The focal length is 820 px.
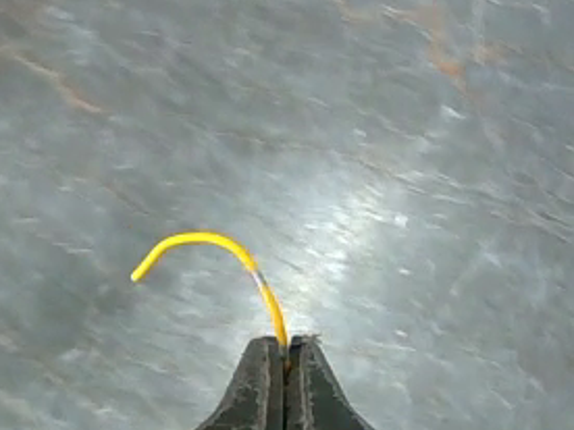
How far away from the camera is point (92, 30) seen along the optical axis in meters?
0.41

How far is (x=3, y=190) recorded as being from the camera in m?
0.41

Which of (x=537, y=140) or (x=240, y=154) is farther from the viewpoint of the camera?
(x=240, y=154)

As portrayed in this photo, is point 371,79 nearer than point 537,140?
No

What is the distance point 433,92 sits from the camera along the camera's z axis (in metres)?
0.35

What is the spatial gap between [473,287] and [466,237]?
0.02 meters

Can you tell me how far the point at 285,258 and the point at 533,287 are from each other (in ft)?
0.35

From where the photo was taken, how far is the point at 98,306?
15.20 inches

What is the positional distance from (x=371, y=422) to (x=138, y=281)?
127 mm

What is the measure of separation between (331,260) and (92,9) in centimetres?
17.6

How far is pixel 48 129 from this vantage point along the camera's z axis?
407 mm

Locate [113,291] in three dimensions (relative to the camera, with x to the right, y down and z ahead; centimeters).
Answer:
(-8.2, 3.7, 38.5)

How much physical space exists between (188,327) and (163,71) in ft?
0.40

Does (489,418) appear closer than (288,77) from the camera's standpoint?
Yes

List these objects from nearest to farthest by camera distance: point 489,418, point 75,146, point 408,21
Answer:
point 489,418 < point 408,21 < point 75,146

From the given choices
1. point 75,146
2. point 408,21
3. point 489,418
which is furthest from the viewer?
point 75,146

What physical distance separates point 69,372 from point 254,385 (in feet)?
0.96

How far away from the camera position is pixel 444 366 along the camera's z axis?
1.084 feet

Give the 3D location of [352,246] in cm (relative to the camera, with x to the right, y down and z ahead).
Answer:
(2.8, 1.4, 34.9)

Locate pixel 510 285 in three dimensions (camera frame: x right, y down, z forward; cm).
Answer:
(9.0, 2.9, 32.6)

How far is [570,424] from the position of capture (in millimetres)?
312

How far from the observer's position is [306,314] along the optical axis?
0.35m

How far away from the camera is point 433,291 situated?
336mm
